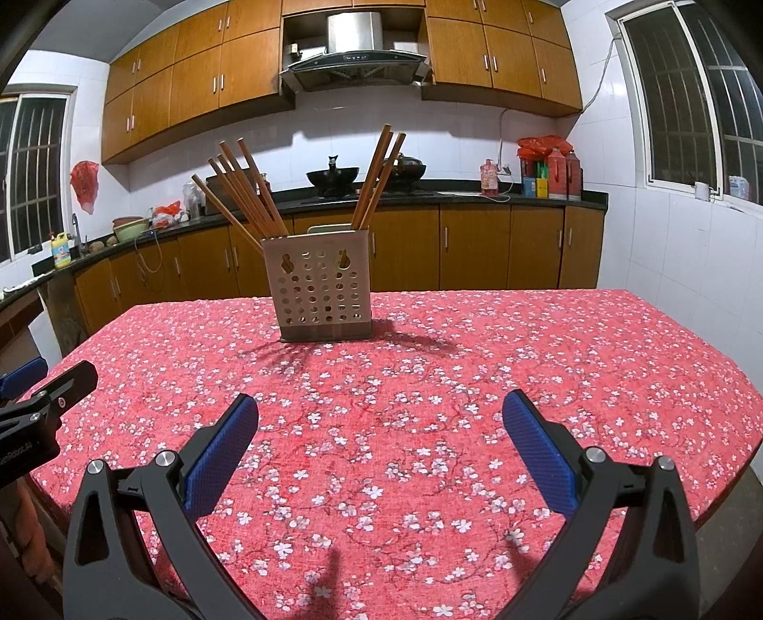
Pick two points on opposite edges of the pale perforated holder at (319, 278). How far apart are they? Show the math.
Physical size ≈ 12.9 cm
Edges: (270, 287), (369, 280)
Apparent size = √((369 - 270)² + (287 - 280)²) = 99 px
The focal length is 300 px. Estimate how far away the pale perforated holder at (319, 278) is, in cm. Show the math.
Distance from the camera = focal length × physical size / apparent size = 300 × 12.9 / 99 = 39.1 cm
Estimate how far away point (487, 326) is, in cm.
40.8
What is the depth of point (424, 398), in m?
0.275
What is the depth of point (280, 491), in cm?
17.8
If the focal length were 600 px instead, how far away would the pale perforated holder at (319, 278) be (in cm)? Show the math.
Distance from the camera = focal length × physical size / apparent size = 600 × 12.9 / 99 = 78.2 cm
